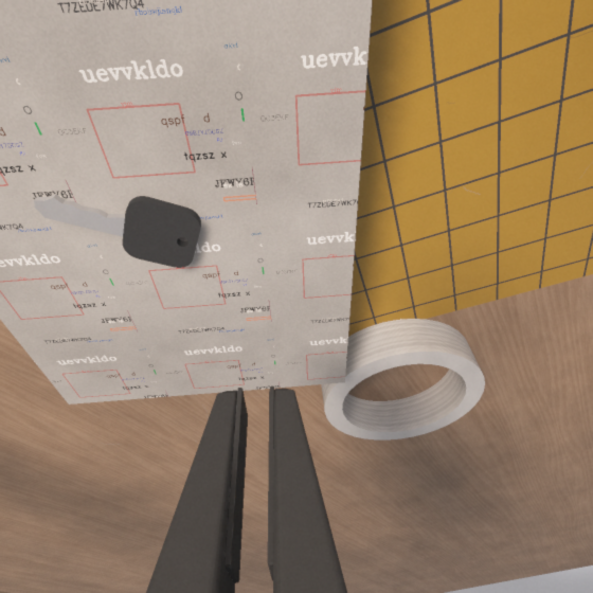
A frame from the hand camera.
> Tell me the distance from the camera to the book at pixel x=205, y=145.
(a) 7.5 in
(b) 2.0 in
(c) 3.1 in
(d) 4.8 in
(d)
> Depth to the point at x=226, y=23, please.
(a) 7.4 in
(b) 4.0 in
(b)
> I'd like the distance from the camera to the point at x=13, y=562.
(a) 9.2 in
(b) 19.4 in
(b)
